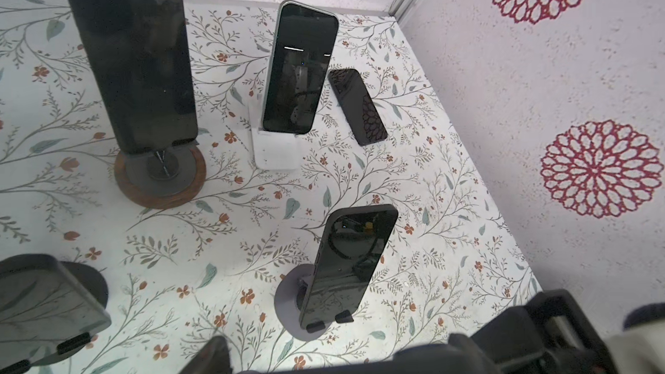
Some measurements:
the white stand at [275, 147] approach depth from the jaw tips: 13.4 inches
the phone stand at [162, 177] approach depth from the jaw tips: 9.6 inches
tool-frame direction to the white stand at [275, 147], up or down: down
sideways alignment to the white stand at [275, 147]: left: 3.6 inches
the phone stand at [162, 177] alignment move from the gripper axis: left: 8.0 inches; down: 2.0 inches
